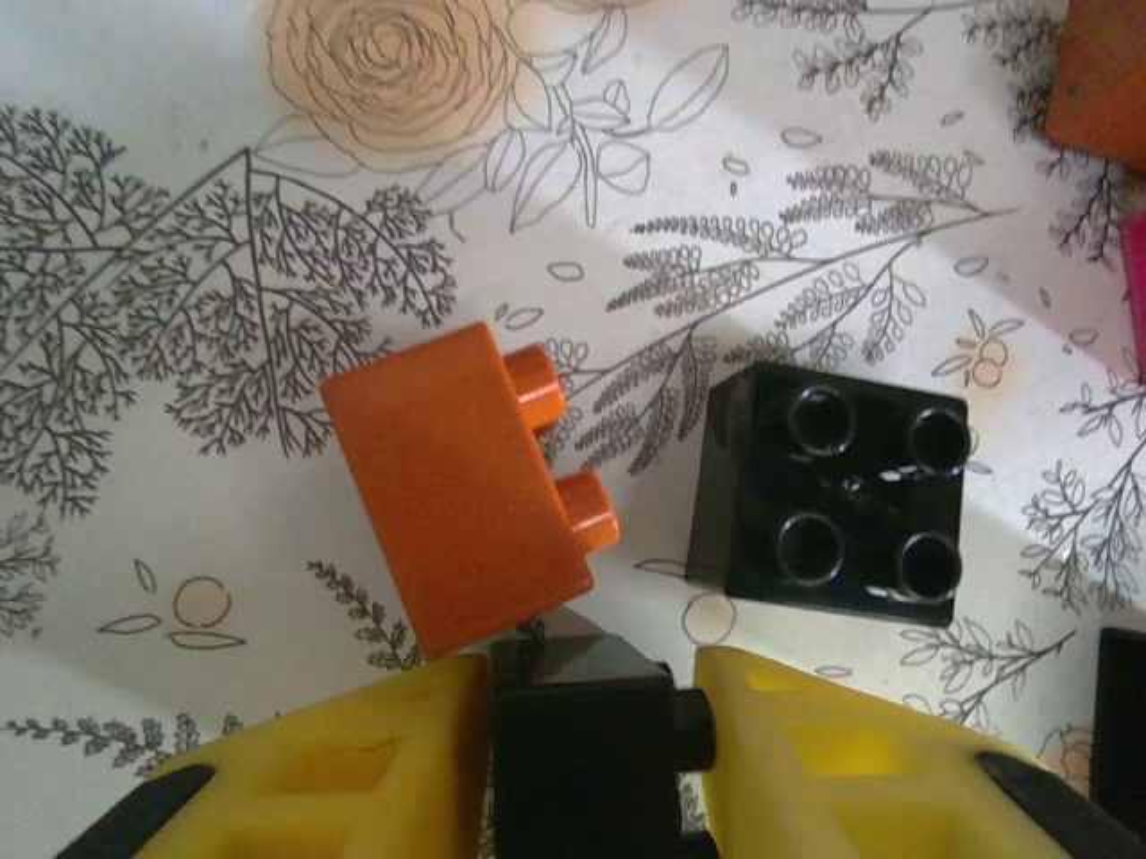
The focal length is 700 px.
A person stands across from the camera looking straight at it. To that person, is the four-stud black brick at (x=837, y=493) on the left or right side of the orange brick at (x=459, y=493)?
left
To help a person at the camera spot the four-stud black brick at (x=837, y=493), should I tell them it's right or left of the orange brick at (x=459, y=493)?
right
